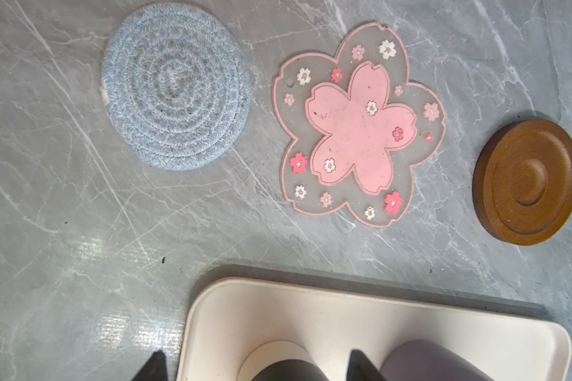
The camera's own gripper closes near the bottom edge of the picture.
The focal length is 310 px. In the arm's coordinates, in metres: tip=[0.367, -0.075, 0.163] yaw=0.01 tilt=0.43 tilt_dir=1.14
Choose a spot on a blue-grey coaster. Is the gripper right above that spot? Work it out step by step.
Blue-grey coaster: pixel (176, 86)
Going straight down, the gripper lands at: (218, 247)
Error right in the image ≈ -0.030 m
Error up in the image ≈ 0.113 m
Image right, in the arm's axes = (cos(yaw), sin(yaw)) = (cos(0.01), sin(0.01)) = (1.000, 0.010)
Image up, in the arm's axes = (-sin(yaw), cos(yaw)) = (-0.010, 1.000)
Move = error right × image right + error up × image up = -0.030 × (1.000, 0.010) + 0.113 × (-0.010, 1.000) = (-0.031, 0.113) m
Goal = tip + move = (0.367, -0.075) + (-0.031, 0.113) = (0.336, 0.038) m
Length of the move = √((-0.031)² + 0.113²) = 0.117 m
Lined up (within 0.02 m)? 0.117 ≥ 0.02, so no
